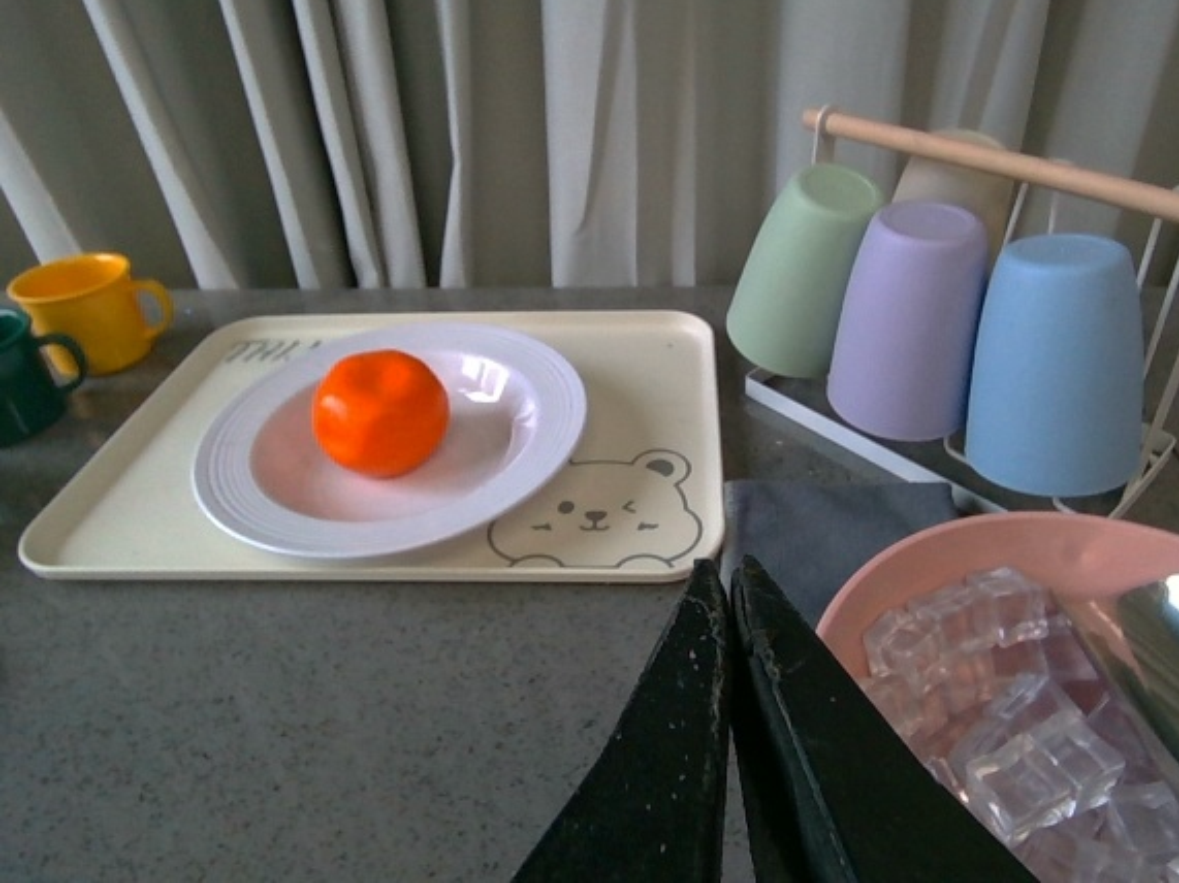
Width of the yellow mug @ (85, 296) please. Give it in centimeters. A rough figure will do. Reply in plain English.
The physical width of the yellow mug @ (85, 296) comes out to 10 cm.
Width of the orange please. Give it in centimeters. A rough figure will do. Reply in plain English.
The physical width of the orange comes out to 7 cm.
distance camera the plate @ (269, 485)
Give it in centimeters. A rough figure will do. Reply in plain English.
The plate @ (269, 485) has a depth from the camera of 45 cm.
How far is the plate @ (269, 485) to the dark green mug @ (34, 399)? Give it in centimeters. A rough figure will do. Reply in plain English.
The distance separating the plate @ (269, 485) and the dark green mug @ (34, 399) is roughly 22 cm.
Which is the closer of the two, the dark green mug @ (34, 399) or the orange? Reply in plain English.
Checking the dark green mug @ (34, 399) against the orange, the one with less depth is the orange.
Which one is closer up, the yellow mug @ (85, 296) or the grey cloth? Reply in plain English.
The nearer to the camera, of the yellow mug @ (85, 296) and the grey cloth, is the grey cloth.
